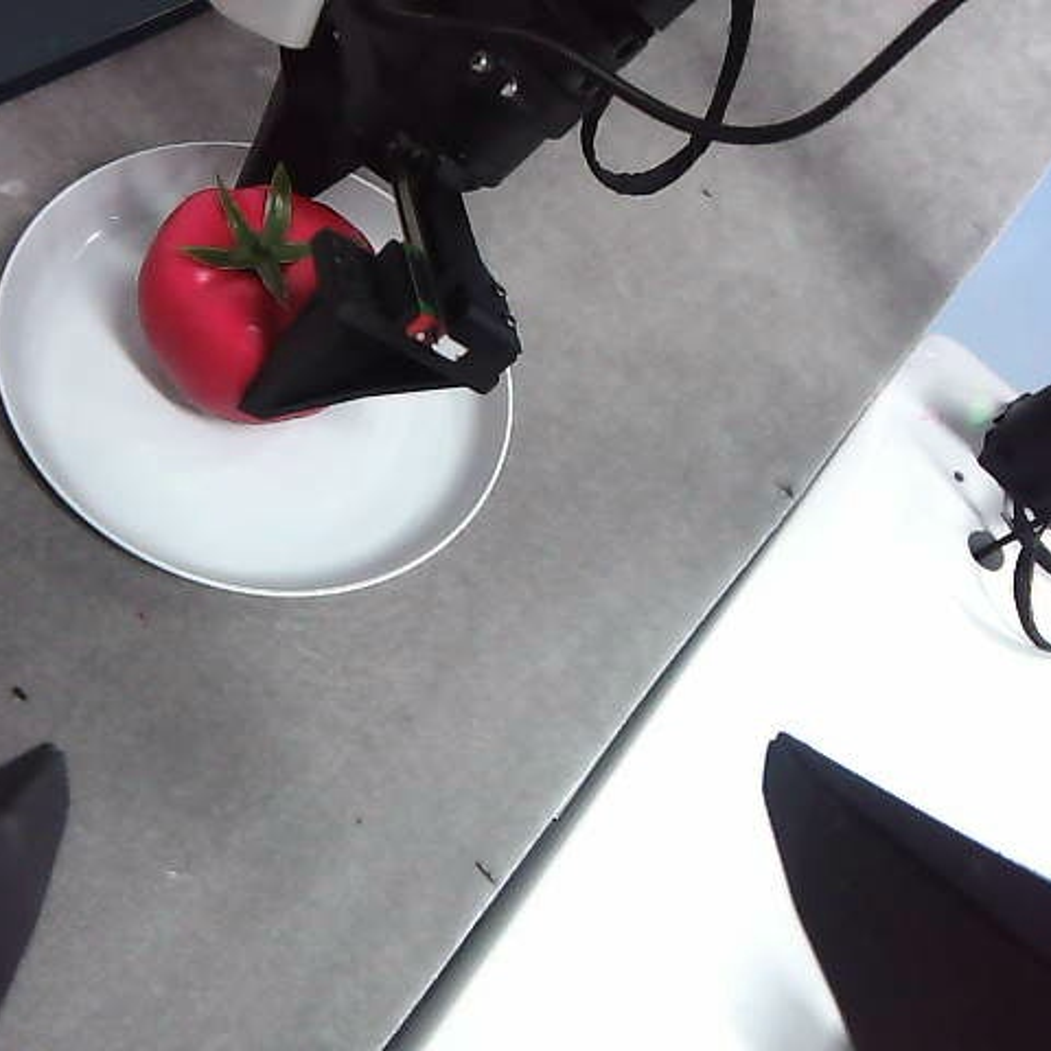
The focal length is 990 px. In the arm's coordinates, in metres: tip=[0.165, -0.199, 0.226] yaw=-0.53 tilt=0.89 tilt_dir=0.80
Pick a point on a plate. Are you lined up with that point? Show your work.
Plate: at (206, 513)
Going straight down, the gripper lands at: (232, 941)
Gap right in the image ≈ -0.022 m
Gap up in the image ≈ 0.134 m
Image right, in the arm's axes = (cos(yaw), sin(yaw)) = (cos(-0.53), sin(-0.53)) = (0.863, -0.506)
Image up, in the arm's axes = (-sin(yaw), cos(yaw)) = (0.506, 0.863)
Move = gap right × image right + gap up × image up = -0.022 × (0.863, -0.506) + 0.134 × (0.506, 0.863) = (0.049, 0.127) m
Goal = tip + move = (0.165, -0.199) + (0.049, 0.127) = (0.214, -0.072) m
Length of the move = √(0.049² + 0.127²) = 0.136 m
Lined up (within 0.02 m)? 0.136 ≥ 0.02, so no
